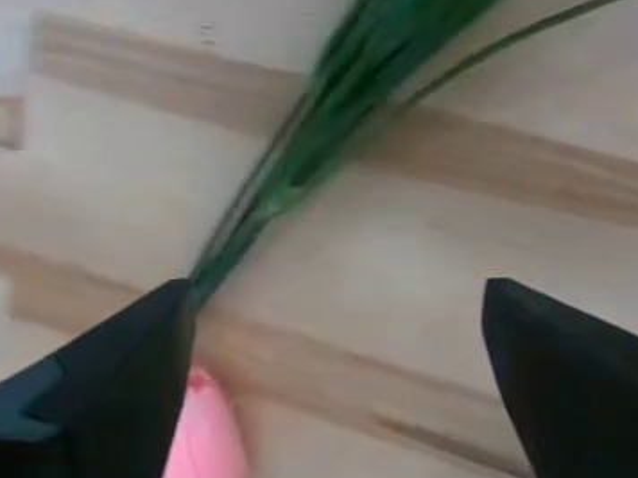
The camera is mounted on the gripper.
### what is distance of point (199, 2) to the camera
14.7 centimetres

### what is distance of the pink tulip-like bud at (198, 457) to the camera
16.7 centimetres

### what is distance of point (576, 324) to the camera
8.6 centimetres

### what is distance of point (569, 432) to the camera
8.3 centimetres

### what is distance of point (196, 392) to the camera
17.1 centimetres

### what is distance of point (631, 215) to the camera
14.1 centimetres

